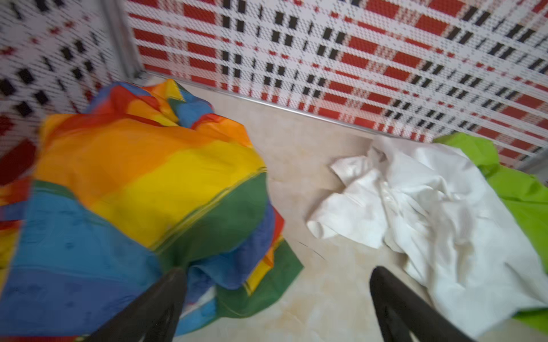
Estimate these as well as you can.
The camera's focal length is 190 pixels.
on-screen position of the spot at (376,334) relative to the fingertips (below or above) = Below
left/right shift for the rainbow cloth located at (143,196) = Left 11 cm
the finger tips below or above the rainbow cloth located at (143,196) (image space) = Below
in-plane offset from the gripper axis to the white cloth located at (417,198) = Right 24 cm, down 10 cm
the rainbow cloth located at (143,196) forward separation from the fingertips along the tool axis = 8 cm
